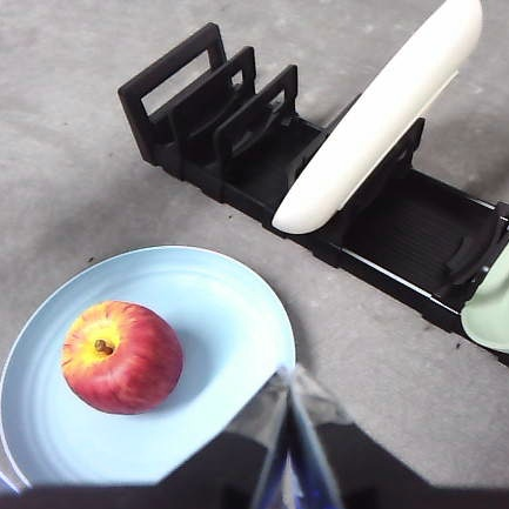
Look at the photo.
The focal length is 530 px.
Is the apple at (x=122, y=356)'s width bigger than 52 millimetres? yes
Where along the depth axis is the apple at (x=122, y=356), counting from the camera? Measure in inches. I'd estimate 12.6 inches.
